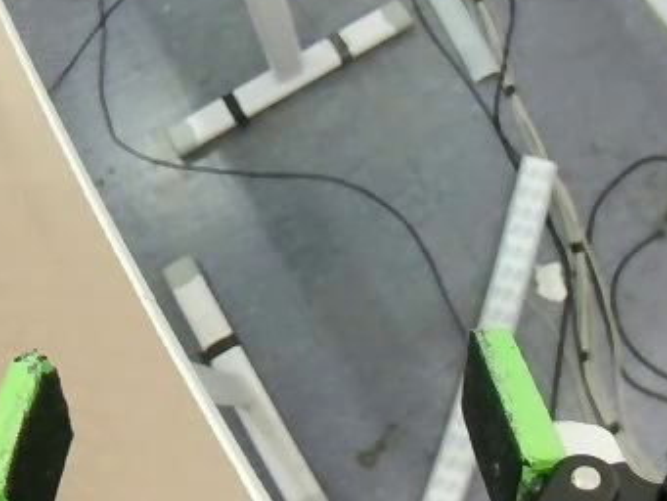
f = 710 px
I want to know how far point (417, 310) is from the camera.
1.204 meters

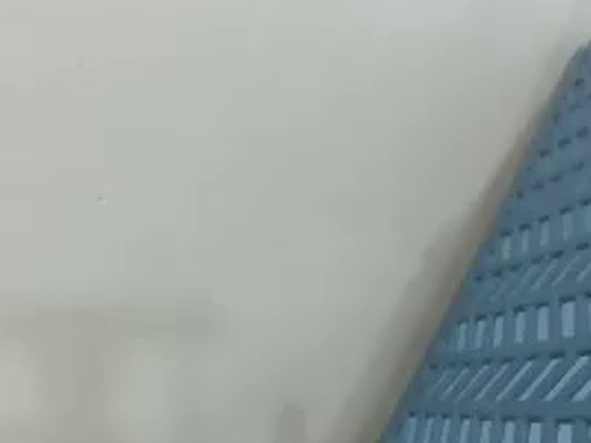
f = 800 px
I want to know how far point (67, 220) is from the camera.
0.241 meters

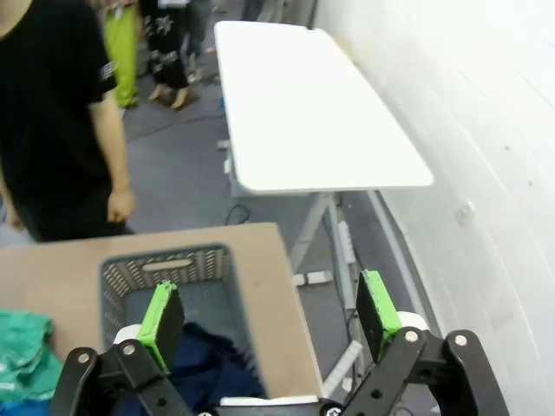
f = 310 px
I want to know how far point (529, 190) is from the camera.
0.922 meters

